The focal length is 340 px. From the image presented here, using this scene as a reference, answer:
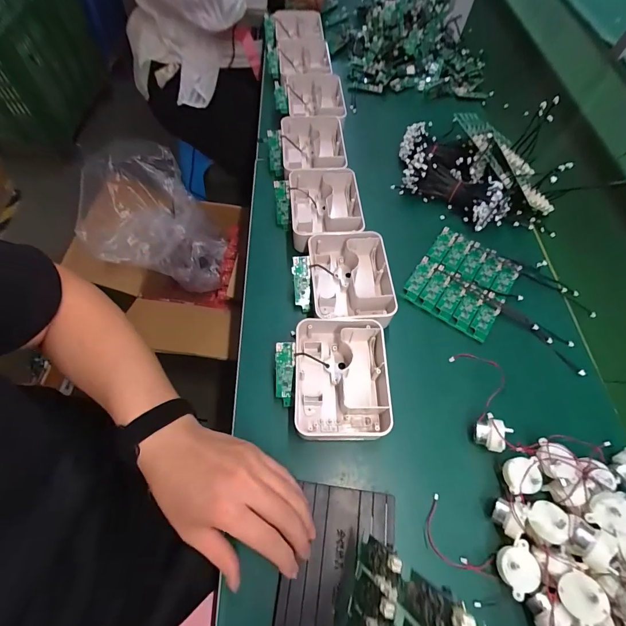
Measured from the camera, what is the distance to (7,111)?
1278mm

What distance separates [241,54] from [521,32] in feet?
2.268

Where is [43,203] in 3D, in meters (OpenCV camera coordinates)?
(-1.145, -0.467, 1.451)

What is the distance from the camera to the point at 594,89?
35.43 inches

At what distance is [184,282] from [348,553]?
0.888 metres

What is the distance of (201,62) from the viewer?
2.795ft

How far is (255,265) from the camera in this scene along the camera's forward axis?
1.885ft

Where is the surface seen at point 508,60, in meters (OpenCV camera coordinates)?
(0.475, -0.614, 0.830)

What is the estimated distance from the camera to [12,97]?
4.131ft

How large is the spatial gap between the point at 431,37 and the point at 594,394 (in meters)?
0.694

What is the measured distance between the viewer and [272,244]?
1.755 feet

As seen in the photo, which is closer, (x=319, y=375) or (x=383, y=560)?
(x=383, y=560)

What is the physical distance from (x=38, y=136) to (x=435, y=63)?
1536 mm

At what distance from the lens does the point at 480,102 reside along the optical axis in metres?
0.691

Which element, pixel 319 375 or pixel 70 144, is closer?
pixel 319 375

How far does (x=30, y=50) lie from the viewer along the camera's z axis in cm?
122.5

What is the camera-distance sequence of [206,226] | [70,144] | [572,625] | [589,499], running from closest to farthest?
1. [572,625]
2. [589,499]
3. [206,226]
4. [70,144]

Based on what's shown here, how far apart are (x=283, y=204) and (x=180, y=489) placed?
0.382 metres

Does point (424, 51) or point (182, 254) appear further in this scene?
point (182, 254)

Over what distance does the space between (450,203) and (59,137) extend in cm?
164.5

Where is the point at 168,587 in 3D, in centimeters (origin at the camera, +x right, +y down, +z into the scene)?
(-14.9, 28.4, 35.3)

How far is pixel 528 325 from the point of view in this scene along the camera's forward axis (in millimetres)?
437

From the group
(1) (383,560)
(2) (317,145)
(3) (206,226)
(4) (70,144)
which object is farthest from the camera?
(4) (70,144)
